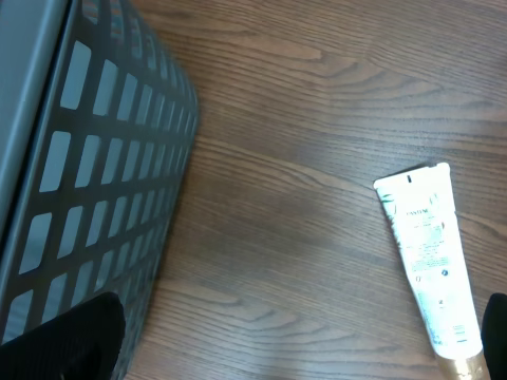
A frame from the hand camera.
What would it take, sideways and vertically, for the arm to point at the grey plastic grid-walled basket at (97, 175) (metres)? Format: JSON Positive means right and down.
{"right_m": -0.103, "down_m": -0.001}
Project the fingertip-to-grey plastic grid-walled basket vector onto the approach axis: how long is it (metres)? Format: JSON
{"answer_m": 0.092}
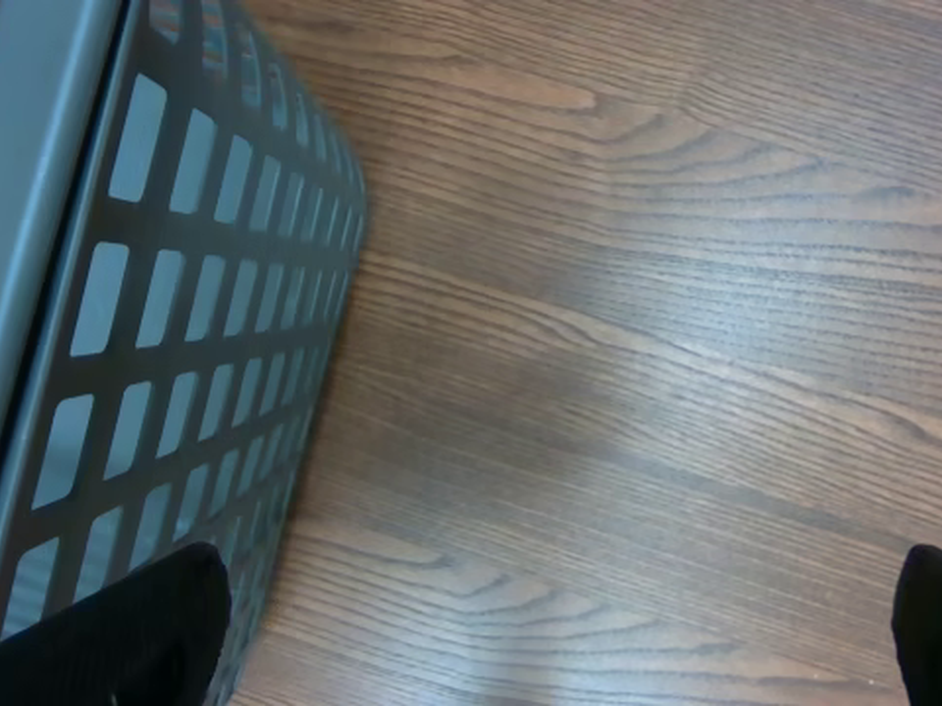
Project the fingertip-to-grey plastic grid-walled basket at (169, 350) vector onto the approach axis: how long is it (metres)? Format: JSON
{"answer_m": 0.088}
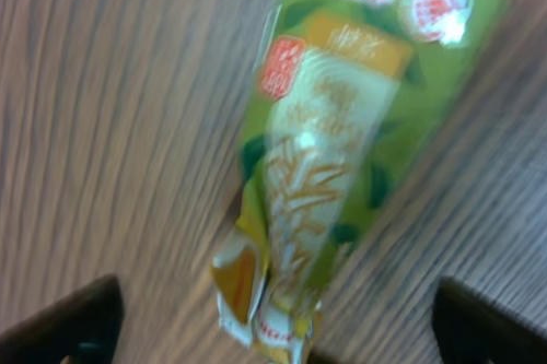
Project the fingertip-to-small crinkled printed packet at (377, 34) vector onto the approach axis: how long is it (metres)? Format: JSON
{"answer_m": 0.017}
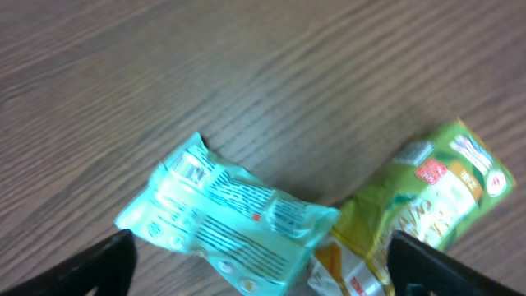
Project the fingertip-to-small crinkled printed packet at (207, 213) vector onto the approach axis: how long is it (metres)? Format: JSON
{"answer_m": 0.070}
